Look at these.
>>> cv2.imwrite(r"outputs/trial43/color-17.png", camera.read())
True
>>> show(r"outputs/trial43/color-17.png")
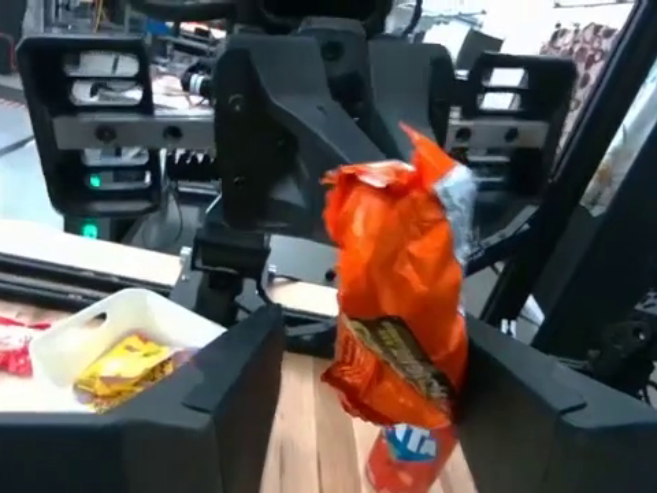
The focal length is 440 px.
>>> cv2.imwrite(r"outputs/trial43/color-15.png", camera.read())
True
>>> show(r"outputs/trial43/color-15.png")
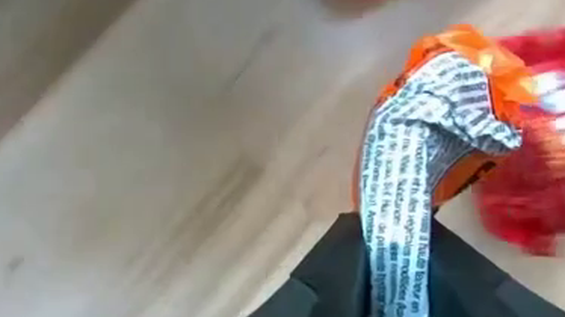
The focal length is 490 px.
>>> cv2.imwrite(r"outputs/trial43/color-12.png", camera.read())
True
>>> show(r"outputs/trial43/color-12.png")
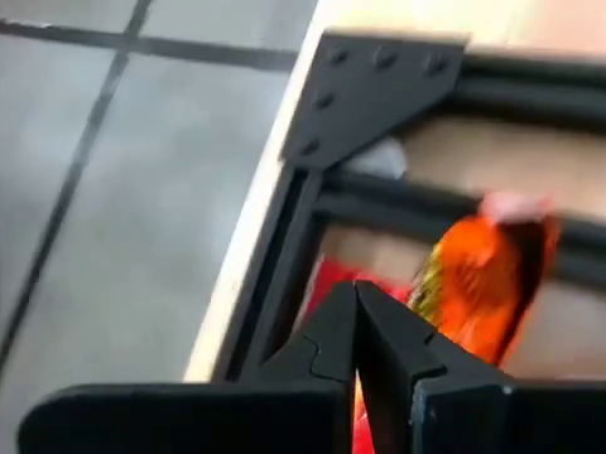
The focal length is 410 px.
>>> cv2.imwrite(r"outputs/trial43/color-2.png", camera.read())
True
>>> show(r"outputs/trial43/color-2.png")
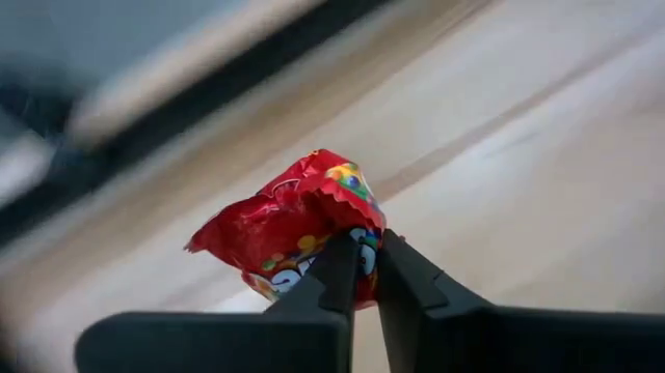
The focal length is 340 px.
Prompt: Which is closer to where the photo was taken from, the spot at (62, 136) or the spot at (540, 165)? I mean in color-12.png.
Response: the spot at (540, 165)

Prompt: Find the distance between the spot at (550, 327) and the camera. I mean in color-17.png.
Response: approx. 2.25 m

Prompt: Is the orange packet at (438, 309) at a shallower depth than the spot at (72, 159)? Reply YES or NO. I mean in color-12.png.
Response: YES

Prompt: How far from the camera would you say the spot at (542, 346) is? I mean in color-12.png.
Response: approx. 0.14 m

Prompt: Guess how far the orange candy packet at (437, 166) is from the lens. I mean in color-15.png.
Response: approx. 0.09 m

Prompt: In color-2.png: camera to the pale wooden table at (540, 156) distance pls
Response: approx. 0.19 m

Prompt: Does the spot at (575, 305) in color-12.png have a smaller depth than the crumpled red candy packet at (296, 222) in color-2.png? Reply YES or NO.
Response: NO

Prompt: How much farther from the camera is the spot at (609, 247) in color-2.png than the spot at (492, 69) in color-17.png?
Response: 0.03 m

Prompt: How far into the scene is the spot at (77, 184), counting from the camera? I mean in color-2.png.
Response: approx. 0.18 m

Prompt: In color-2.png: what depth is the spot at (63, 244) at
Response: approx. 0.19 m

